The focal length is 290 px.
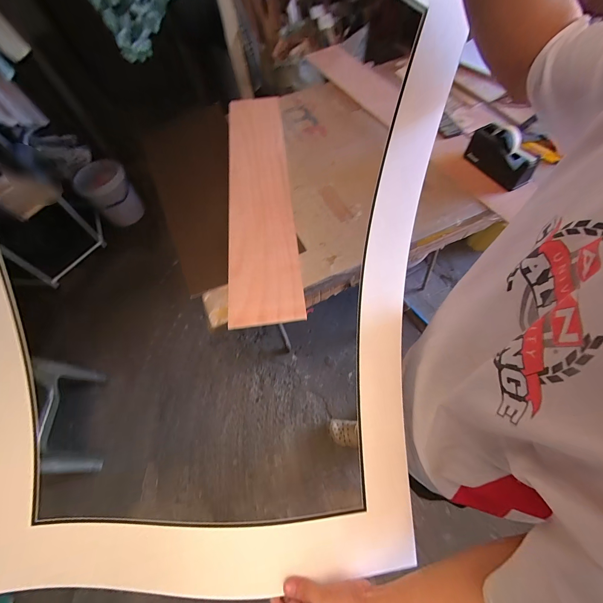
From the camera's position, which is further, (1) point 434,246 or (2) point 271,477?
(2) point 271,477

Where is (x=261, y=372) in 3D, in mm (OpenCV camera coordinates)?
(-195, 346, 1426)

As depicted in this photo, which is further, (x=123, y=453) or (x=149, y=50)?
(x=123, y=453)

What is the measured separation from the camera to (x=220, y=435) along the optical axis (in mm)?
1328

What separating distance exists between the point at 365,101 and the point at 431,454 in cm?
127.7

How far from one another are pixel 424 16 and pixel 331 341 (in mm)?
1271

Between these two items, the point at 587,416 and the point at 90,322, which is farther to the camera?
the point at 90,322

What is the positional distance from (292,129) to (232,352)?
44.62 inches

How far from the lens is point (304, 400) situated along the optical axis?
1.36 m

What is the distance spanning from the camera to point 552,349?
218 millimetres

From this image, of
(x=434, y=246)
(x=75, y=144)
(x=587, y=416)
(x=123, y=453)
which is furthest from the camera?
(x=75, y=144)

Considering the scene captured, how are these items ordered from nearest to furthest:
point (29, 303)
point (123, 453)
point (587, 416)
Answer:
point (587, 416) → point (123, 453) → point (29, 303)

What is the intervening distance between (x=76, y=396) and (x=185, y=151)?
1155 millimetres

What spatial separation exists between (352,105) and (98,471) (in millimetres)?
1844

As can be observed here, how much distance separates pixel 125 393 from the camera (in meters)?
1.39

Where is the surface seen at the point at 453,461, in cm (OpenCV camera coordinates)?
(21.3, 22.4, 40.8)

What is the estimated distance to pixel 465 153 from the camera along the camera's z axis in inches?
37.50

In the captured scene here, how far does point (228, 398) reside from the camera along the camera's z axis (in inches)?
54.42

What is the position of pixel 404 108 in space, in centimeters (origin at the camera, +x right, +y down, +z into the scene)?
(15.1, -28.1, 42.5)

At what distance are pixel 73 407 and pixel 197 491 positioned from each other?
0.65m

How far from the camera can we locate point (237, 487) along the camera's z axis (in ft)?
4.00

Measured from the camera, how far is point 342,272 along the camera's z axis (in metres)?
0.80

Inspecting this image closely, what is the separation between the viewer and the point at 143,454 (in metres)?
1.30
